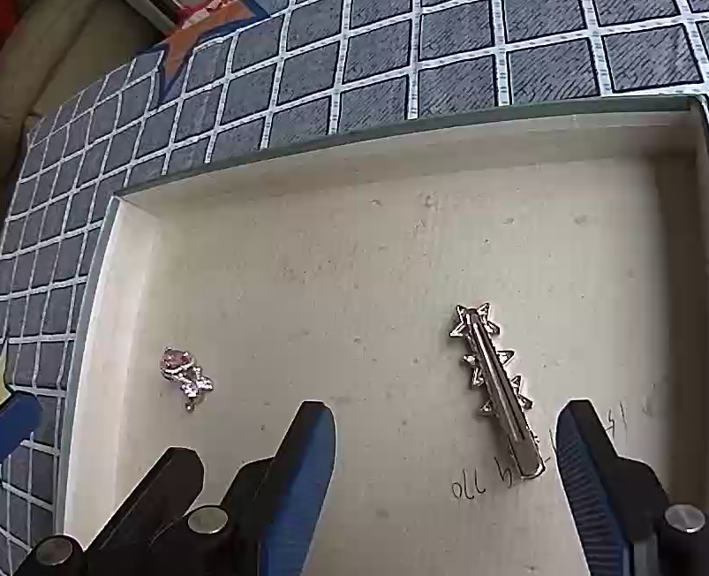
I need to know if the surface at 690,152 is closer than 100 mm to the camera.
nope
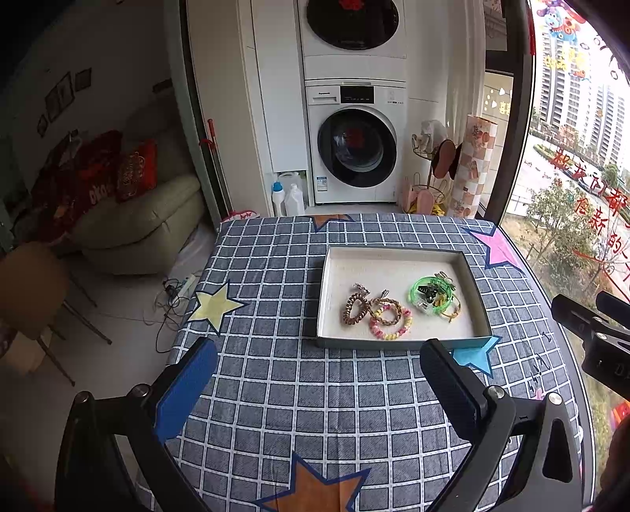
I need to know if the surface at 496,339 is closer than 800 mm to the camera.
yep
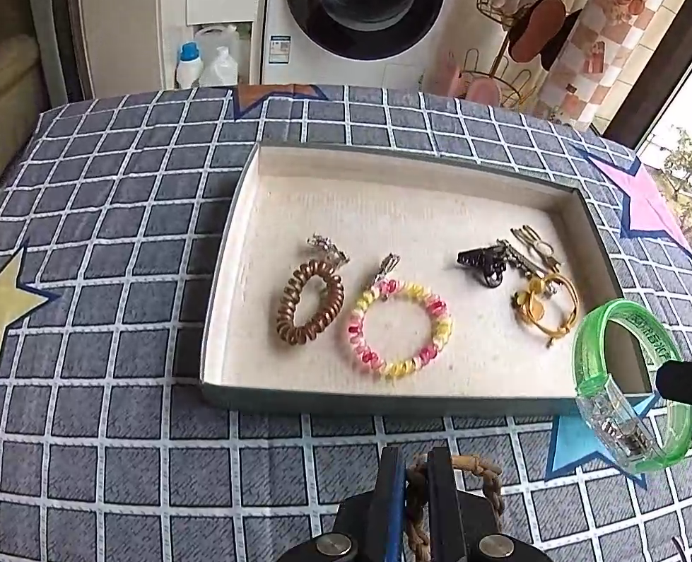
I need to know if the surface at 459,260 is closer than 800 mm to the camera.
yep
